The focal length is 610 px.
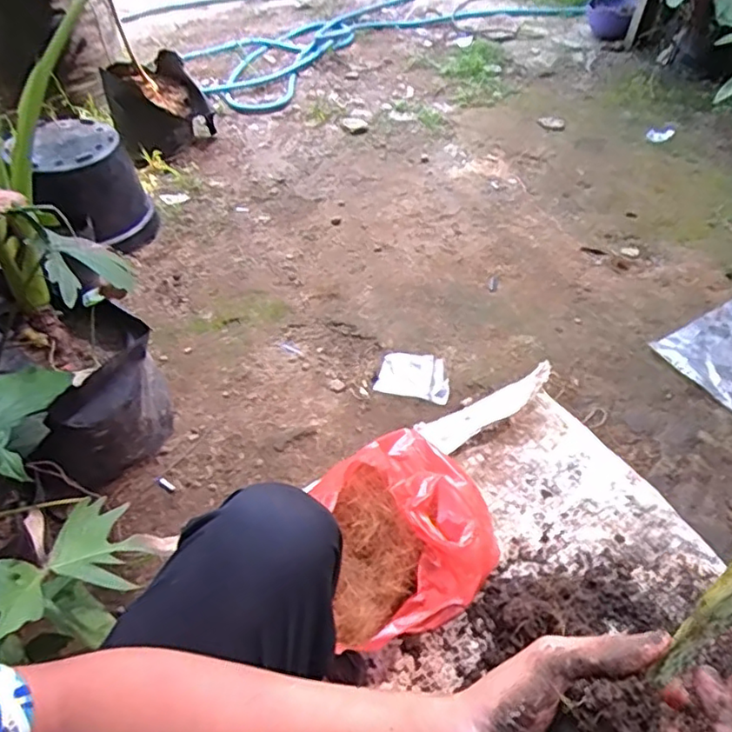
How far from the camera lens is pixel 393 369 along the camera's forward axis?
3.897 ft

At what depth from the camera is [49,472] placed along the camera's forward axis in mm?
873

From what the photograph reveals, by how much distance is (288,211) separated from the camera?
157.2 cm

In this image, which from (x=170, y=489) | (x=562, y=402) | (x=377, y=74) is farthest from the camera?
(x=377, y=74)

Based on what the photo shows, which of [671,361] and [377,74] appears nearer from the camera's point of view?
[671,361]

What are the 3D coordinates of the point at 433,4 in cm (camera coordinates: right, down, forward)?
(26.2, -140.3, 235.7)

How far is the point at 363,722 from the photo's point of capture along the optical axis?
1.067 feet

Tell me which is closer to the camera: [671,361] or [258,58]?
[671,361]

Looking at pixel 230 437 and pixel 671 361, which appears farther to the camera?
pixel 671 361

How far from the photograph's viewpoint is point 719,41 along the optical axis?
1708mm

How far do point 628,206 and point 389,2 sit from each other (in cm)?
142.9

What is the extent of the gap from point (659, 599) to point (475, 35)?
203.7 centimetres

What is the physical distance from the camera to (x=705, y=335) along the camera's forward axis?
1.241 meters

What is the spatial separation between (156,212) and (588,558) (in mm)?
1250

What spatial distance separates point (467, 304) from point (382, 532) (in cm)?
63.3

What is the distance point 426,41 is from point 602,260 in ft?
4.076

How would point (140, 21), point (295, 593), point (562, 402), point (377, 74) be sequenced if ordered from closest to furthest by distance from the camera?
point (295, 593) < point (562, 402) < point (377, 74) < point (140, 21)

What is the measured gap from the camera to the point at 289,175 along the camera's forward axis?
65.83 inches

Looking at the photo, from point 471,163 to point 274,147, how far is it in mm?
570

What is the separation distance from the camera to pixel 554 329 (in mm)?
1268

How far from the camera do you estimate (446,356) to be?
121.0cm

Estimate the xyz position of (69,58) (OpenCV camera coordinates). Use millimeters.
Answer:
(-791, -821, 1622)

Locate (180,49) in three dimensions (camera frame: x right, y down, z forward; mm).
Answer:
(-639, -1087, 2088)
